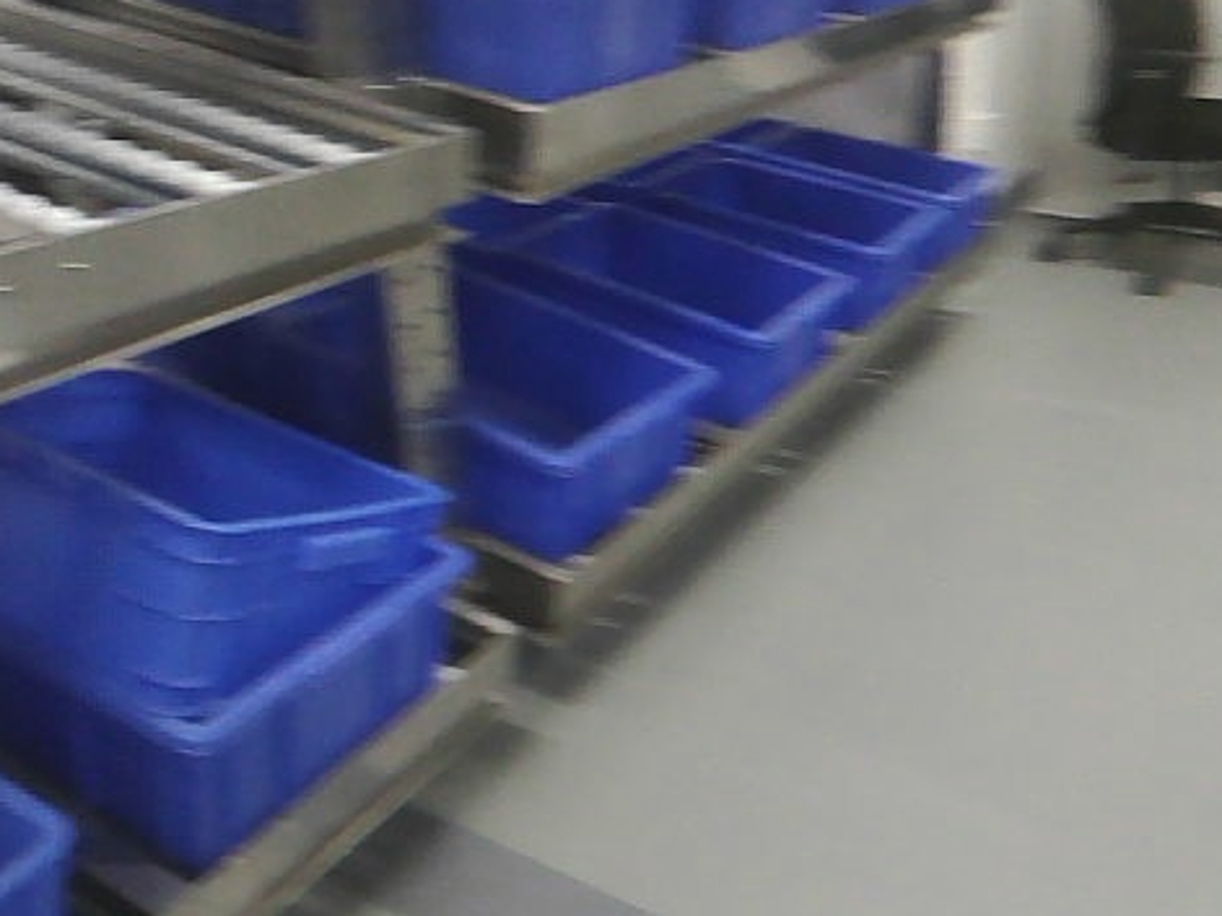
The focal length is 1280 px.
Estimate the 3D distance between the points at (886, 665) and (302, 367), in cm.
86.3
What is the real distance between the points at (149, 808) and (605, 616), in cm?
89.6
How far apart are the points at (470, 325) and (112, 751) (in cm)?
99.4
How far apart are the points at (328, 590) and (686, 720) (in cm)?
61.2
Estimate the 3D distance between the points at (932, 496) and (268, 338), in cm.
109.8
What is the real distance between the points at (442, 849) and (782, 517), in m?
0.922
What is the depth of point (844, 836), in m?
1.423
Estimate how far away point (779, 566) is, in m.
2.008
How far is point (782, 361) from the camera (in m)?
2.020
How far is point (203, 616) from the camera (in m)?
1.013
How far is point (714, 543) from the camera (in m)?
2.134
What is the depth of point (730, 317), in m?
2.182
